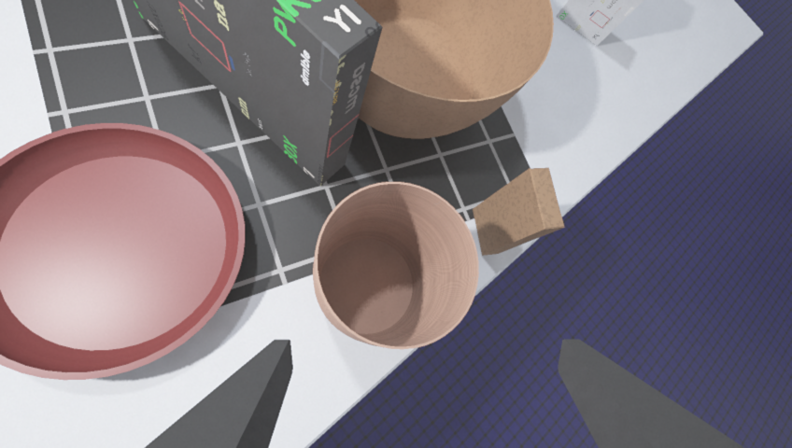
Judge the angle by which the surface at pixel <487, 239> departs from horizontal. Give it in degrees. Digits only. 90
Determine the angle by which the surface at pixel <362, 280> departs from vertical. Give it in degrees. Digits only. 90
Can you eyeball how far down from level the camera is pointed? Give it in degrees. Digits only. 69
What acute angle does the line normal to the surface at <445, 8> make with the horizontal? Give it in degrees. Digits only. 23
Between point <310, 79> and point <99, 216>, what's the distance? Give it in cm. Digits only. 17
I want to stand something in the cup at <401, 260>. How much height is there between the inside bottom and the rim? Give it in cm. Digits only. 9
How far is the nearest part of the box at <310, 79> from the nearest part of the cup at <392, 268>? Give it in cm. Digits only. 4
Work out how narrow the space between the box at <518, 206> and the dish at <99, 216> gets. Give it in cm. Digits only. 17
